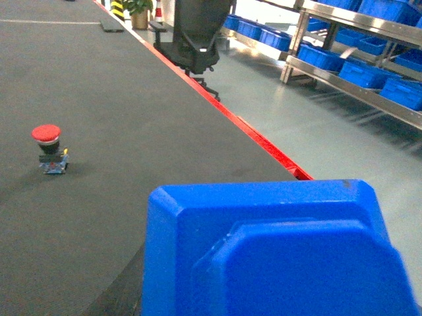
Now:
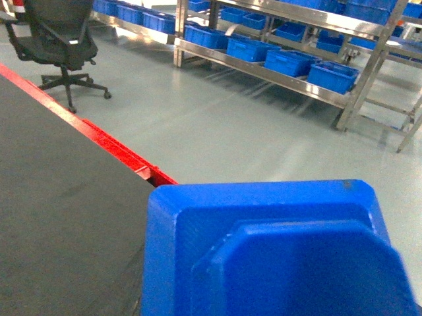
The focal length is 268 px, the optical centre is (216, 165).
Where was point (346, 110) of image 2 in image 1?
out of view
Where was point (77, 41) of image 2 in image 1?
[206, 50]
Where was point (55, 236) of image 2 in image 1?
hidden
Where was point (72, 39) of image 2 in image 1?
[202, 47]
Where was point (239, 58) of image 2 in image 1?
[352, 82]
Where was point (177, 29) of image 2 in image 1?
[291, 47]
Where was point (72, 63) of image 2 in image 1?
[197, 68]
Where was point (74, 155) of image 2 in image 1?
[236, 144]
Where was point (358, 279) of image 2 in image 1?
on the gripper
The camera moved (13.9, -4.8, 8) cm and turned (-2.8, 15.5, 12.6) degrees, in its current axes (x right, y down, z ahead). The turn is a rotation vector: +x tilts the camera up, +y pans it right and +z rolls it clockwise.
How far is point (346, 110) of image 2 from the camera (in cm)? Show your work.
Match in image 1: out of view, so can't triangulate
Depth by eye ≈ 241.1 cm
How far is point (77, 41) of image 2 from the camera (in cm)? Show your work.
Match in image 1: (206, 50)
Lens distortion: small
Corrected for the turn = (206, 50) rotated by (2.8, -15.5, -12.6) degrees = (101, 40)
Parallax in x = 101 - 77 = 24 px
Pixels from centre = 101 - 216 = -115 px
Depth = (focal length × move right - pixels from centre × move ahead) / parallax = (268 × 13.9 - (-115) × 8) / 24 = (3725.2 - (-920)) / 24 = 4645.2 / 24 = 193.5 cm
